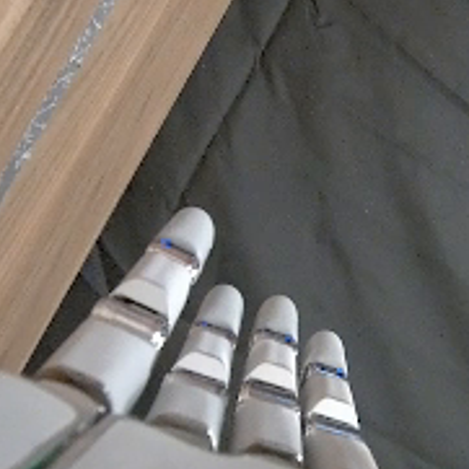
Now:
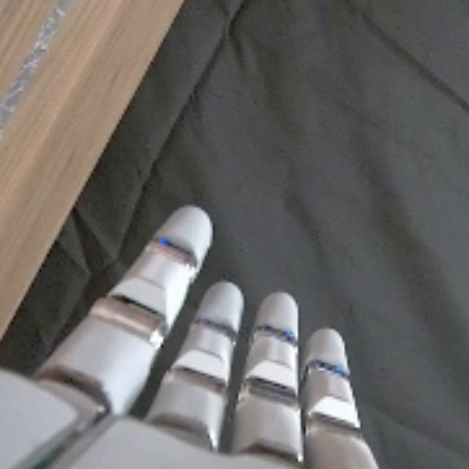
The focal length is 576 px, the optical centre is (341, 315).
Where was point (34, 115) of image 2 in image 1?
[66, 135]
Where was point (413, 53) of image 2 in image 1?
[447, 81]
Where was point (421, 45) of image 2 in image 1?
[454, 74]
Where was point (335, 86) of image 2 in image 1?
[368, 115]
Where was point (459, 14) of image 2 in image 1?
out of view
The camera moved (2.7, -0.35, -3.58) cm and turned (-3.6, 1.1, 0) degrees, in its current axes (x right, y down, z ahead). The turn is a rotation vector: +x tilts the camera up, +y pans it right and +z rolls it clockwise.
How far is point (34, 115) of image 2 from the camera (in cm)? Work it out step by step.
In image 1: (66, 135)
Lens distortion: small, but non-square pixels can throw off triangulation
Depth ≈ 41.0 cm
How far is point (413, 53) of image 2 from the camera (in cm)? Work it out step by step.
In image 1: (447, 81)
Lens distortion: small, but non-square pixels can throw off triangulation
Depth ≈ 74.8 cm
